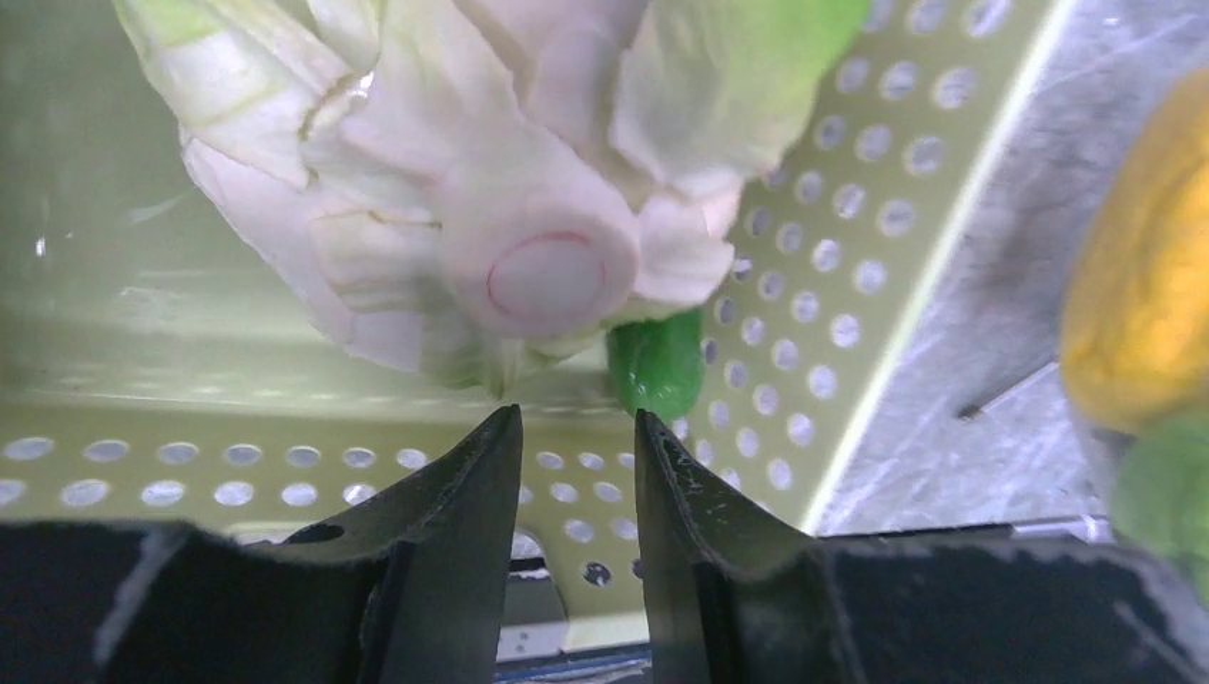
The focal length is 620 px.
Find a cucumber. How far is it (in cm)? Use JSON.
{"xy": [656, 364], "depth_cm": 19.3}
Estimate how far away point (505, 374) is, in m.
0.125
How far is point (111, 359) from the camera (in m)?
0.161
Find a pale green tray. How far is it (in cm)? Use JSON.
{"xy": [166, 359], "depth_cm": 16.6}
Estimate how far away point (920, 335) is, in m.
0.274
